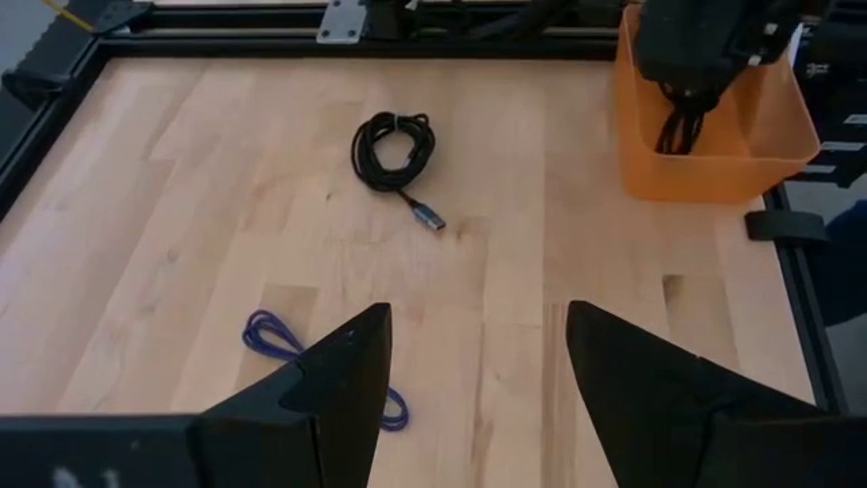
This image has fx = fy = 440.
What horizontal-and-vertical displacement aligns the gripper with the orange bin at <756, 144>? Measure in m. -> Right by 0.272 m, up by 0.010 m.
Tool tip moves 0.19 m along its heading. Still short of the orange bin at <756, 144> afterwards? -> Yes.
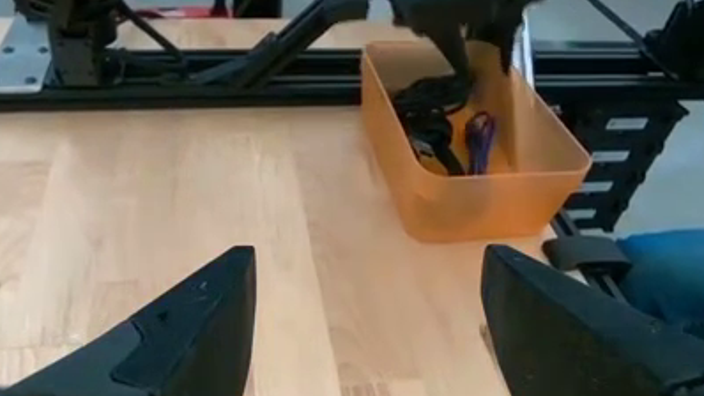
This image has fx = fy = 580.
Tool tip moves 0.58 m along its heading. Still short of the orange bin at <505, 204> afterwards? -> No.
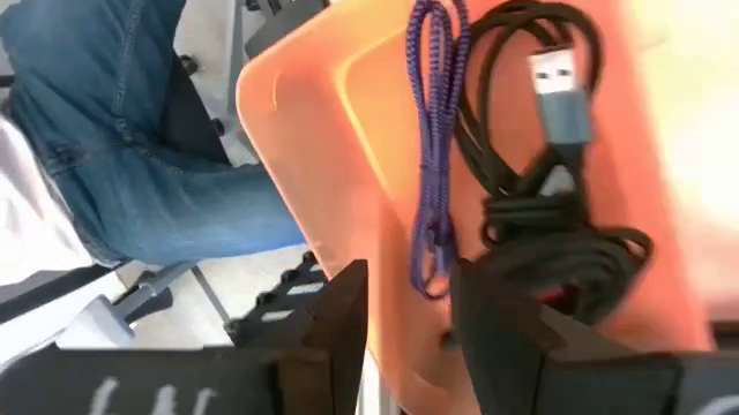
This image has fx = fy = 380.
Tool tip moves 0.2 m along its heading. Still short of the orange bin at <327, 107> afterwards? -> No.
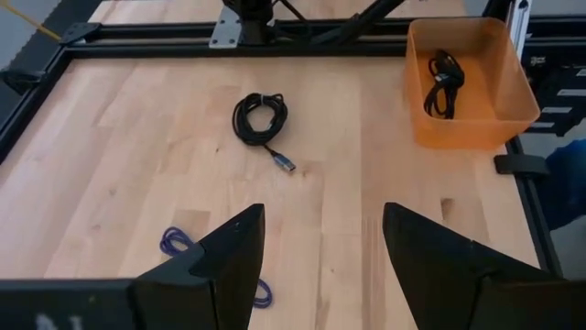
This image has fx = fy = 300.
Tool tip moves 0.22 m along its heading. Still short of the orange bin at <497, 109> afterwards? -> Yes.
